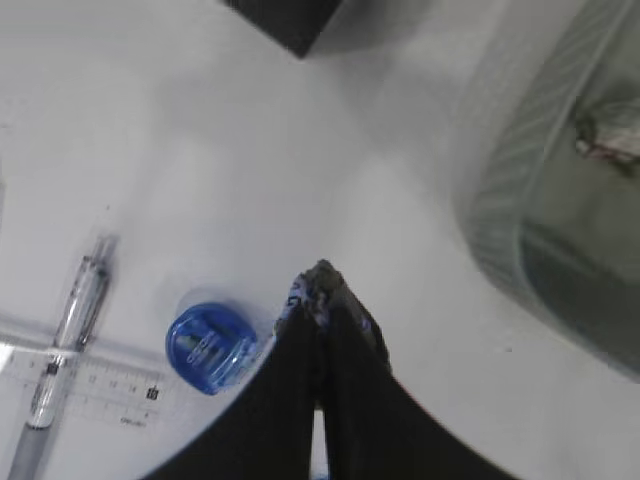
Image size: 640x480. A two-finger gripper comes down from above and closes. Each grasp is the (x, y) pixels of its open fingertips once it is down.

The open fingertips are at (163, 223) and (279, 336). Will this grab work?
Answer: No

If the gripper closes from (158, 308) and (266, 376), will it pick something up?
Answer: Yes

